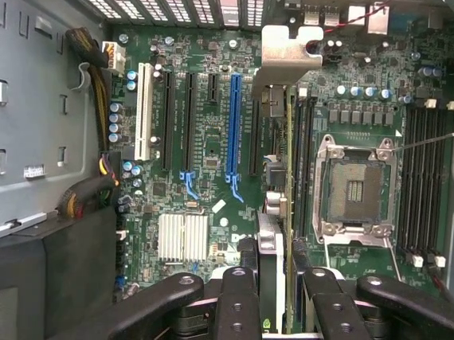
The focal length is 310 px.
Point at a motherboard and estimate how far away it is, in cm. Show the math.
Pixel: (201, 146)
Edges: (122, 155), (450, 153)
Span in pixels = sqrt((450 - 122)**2 + (155 - 153)**2) = 328 px
Actual span ~ 30.8 cm
Distance from the camera = focal length * actual span / span in pixels = 310 * 30.8 / 328 = 29.1 cm
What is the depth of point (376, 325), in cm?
9.6
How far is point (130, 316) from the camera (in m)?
0.081
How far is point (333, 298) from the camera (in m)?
0.089
